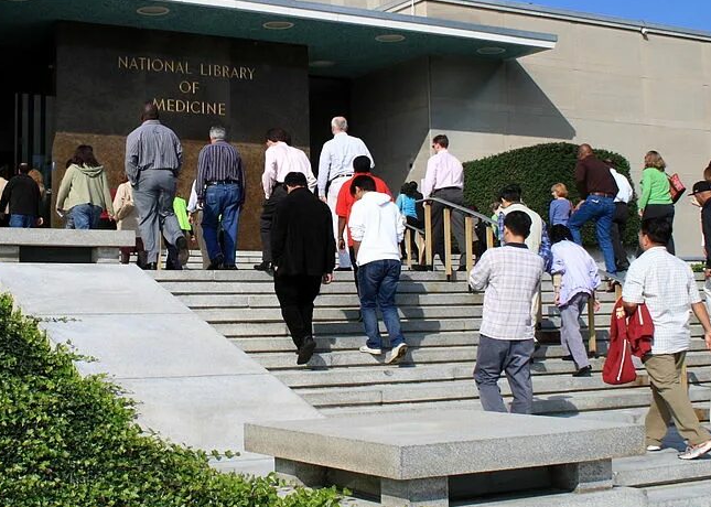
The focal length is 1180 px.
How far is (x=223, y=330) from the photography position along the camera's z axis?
1003 cm

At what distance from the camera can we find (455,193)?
13.4 m

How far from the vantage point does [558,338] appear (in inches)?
464

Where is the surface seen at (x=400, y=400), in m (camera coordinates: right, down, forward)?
(0.35, 1.15, 9.37)

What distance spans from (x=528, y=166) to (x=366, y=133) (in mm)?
4513

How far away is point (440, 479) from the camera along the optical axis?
17.3 ft

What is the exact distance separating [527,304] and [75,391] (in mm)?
3104

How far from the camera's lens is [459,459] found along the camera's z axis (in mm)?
5233

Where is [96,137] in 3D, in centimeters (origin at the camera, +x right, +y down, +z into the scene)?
(-371, -166, 1666)

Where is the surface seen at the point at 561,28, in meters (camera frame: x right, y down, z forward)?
(3.54, -3.87, 20.11)

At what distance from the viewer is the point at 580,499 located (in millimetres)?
5586

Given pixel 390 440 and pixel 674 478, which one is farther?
pixel 674 478

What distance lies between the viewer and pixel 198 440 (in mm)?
7506

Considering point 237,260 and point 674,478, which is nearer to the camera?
point 674,478

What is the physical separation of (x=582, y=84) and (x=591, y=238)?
4.37 metres

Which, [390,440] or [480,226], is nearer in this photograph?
[390,440]

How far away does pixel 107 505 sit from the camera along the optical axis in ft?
18.6

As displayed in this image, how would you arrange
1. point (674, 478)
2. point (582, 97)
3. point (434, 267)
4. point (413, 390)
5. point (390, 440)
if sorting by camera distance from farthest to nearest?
point (582, 97) → point (434, 267) → point (413, 390) → point (674, 478) → point (390, 440)

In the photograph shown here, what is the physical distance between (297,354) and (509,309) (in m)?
2.30

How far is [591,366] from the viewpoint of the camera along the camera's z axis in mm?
11036

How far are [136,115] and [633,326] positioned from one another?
33.9ft

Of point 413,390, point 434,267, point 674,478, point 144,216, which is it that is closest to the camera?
point 674,478

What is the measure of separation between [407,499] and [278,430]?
36.5 inches
